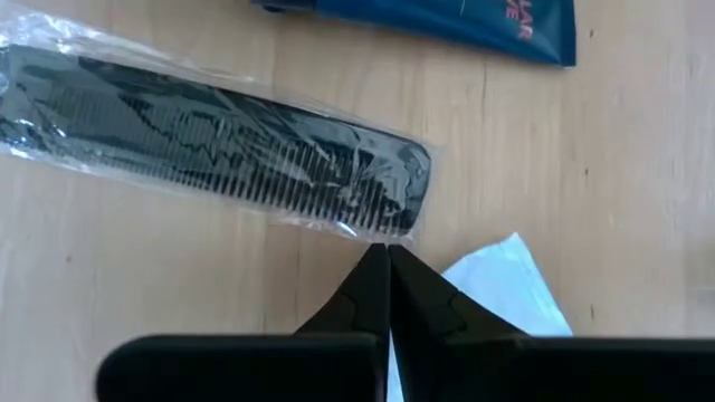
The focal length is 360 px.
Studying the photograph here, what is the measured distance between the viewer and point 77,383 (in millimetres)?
101

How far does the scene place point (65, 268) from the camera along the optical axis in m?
0.10

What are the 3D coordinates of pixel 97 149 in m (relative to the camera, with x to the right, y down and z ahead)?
(-0.074, -0.014, 0.104)

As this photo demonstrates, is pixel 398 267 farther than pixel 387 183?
No

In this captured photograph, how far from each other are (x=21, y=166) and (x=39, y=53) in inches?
1.30

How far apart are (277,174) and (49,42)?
75mm

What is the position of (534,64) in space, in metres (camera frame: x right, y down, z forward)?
(0.060, -0.045, 0.120)

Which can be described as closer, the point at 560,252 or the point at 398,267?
the point at 398,267

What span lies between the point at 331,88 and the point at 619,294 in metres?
0.12

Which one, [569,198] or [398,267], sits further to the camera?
[569,198]

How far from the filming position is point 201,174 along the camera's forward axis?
10.7 cm

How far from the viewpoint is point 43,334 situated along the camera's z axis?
0.330 feet

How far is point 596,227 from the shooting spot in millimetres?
121

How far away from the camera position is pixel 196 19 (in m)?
0.11

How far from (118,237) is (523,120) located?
13.0 cm

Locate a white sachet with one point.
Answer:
(498, 284)

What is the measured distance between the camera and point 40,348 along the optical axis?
0.10 m

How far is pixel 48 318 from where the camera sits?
0.331 ft
